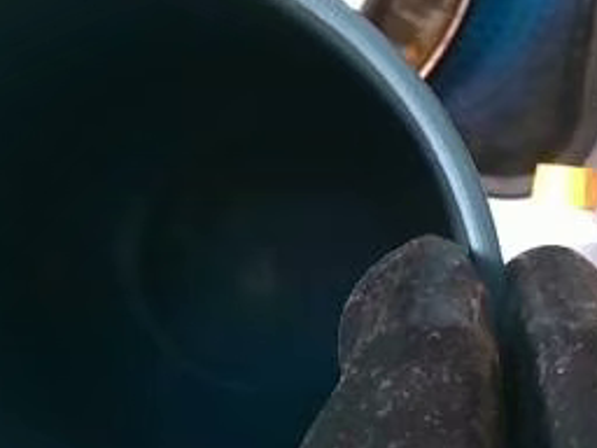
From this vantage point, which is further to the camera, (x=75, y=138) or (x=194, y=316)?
(x=194, y=316)

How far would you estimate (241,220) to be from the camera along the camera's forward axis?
0.594 ft

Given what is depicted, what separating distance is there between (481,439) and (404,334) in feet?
0.042

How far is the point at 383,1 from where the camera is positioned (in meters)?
0.518

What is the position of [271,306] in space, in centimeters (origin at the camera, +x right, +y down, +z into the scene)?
(-0.5, 1.6, 18.2)

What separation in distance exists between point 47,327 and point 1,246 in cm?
1.7

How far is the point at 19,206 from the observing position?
16.0cm

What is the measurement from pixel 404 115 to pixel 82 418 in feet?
0.289

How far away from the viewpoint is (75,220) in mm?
171

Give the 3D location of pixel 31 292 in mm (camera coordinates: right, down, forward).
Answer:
(-45, 12, 165)

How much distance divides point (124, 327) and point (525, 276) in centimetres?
10.4

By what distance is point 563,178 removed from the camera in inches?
20.55

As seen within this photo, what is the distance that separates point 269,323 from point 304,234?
0.019 metres

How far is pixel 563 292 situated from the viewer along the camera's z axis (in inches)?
3.26

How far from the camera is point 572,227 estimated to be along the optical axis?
1.666 ft

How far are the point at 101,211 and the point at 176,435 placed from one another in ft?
0.139

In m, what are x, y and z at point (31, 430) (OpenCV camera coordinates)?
(-0.041, 0.032, 0.150)

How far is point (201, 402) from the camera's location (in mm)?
174

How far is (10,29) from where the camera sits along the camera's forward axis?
121mm
